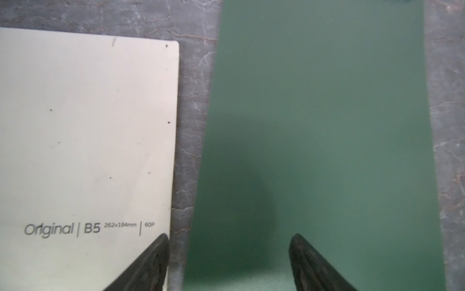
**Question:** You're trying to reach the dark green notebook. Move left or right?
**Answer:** Right

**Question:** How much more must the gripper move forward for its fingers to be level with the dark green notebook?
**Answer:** Around 1.7 inches

